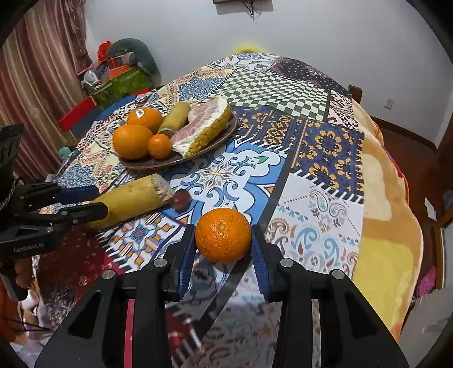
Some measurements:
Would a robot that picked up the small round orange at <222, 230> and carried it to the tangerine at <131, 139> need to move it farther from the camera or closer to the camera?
Farther
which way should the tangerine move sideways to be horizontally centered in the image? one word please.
Right
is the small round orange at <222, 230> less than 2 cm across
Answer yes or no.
No
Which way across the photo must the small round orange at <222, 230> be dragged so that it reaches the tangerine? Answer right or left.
Left
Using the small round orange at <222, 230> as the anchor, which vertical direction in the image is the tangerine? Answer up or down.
Up
